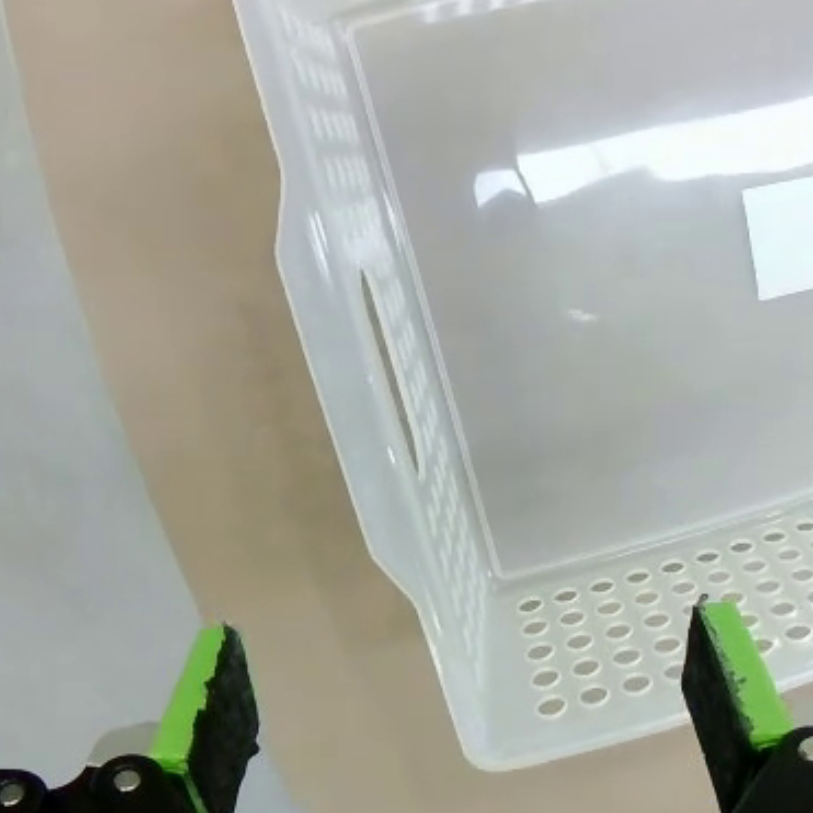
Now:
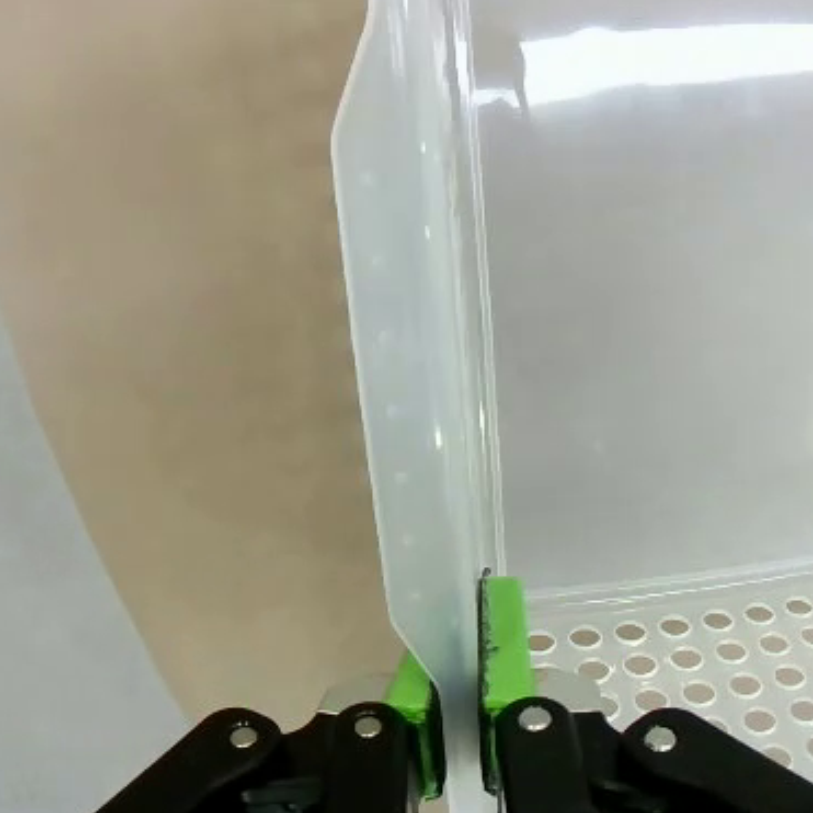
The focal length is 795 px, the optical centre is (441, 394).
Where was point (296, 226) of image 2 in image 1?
hidden
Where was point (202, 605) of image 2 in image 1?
[257, 593]
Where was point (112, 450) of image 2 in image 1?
[187, 466]
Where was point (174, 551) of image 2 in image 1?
[235, 547]
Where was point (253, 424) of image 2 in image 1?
[298, 442]
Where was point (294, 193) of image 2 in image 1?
hidden
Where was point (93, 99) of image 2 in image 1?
[173, 197]
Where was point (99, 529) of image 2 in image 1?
[175, 531]
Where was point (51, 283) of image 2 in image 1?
[141, 337]
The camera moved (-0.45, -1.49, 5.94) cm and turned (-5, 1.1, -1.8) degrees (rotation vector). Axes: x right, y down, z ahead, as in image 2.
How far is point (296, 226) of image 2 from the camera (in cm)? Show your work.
Match in image 1: hidden, so can't triangulate
Estimated depth ~ 17.0 cm
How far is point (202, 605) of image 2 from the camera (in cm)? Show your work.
Match in image 1: (257, 593)
Lens distortion: too large to triangulate
Estimated depth ~ 20.7 cm
